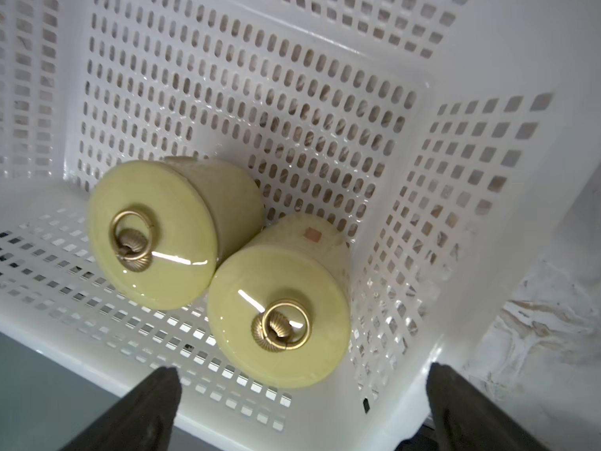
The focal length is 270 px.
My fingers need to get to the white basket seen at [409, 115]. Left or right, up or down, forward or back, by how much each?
0.071 meters to the right, 0.071 meters up and 0.136 meters forward.

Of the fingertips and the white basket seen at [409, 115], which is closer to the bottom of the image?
The fingertips.

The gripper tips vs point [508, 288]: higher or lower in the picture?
Lower.

